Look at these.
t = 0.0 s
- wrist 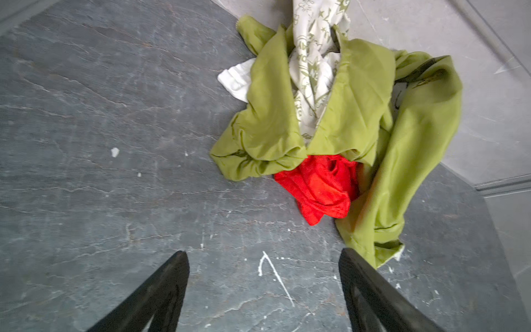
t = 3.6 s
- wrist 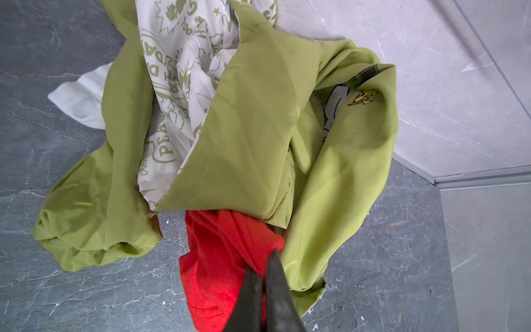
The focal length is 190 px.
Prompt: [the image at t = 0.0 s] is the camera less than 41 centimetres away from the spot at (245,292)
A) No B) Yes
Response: B) Yes

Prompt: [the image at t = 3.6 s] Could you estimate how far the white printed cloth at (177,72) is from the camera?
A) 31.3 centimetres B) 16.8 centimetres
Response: B) 16.8 centimetres

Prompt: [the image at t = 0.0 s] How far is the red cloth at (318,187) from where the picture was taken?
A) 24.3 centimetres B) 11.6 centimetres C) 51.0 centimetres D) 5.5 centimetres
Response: A) 24.3 centimetres

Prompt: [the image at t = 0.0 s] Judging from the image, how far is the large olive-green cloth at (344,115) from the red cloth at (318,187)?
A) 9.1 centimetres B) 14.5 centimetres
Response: A) 9.1 centimetres

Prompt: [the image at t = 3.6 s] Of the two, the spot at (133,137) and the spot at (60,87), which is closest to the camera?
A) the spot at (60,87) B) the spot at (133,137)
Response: B) the spot at (133,137)

